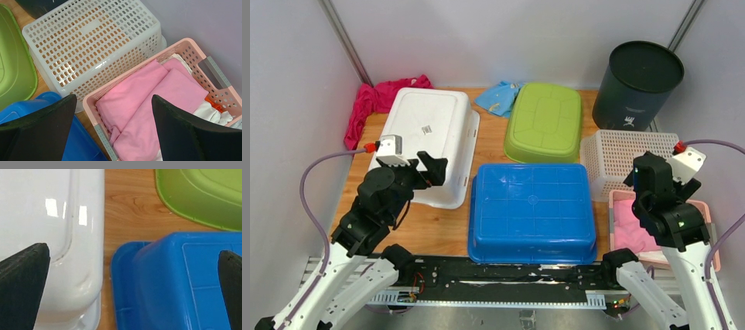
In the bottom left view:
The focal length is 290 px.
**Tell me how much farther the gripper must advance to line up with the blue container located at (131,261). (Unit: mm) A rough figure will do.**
136

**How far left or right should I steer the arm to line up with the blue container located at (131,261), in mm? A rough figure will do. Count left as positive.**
6

